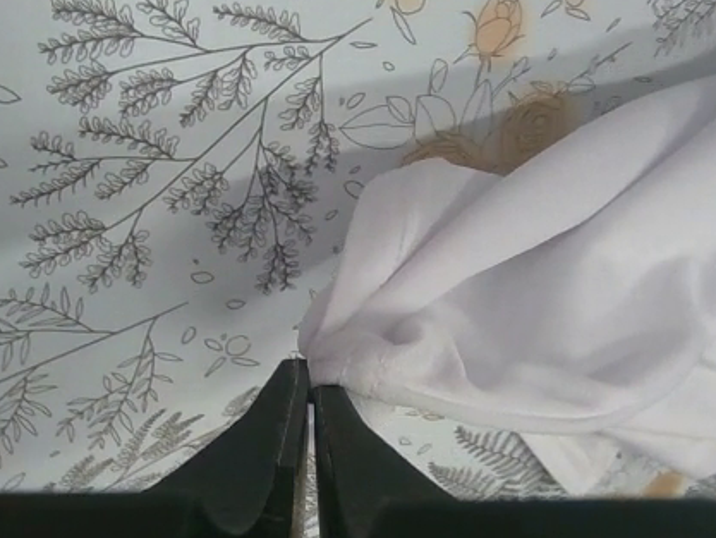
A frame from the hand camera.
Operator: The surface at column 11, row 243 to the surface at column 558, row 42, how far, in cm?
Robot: 18.2 cm
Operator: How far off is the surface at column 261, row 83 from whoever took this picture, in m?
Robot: 0.192 m
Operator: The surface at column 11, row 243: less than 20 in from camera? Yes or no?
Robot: yes
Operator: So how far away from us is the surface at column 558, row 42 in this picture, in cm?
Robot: 22.9 cm
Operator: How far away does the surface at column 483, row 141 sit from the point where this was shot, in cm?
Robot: 23.2 cm
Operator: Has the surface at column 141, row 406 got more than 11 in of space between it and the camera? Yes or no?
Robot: no
